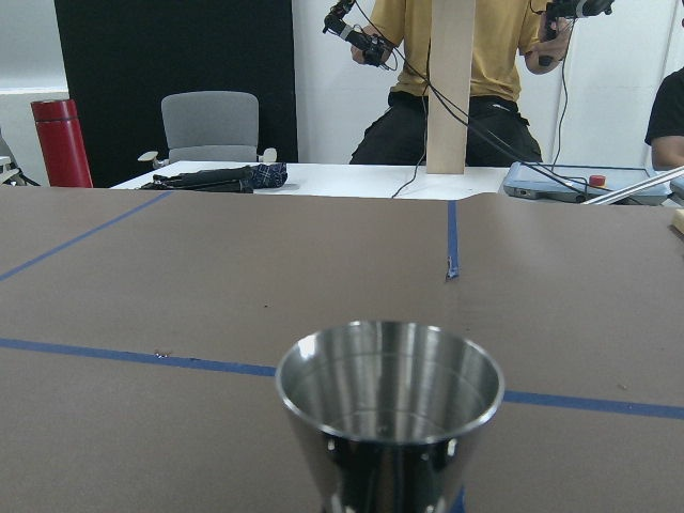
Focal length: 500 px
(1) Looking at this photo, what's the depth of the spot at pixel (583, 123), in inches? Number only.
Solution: 91.9
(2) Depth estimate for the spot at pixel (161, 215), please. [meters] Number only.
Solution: 0.622
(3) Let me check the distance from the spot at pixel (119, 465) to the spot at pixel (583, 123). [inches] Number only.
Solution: 100.0
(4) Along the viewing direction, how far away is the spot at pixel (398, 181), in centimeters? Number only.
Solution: 118.0
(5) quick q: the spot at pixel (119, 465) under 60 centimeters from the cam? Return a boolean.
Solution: true
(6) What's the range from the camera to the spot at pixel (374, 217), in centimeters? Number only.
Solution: 59.7
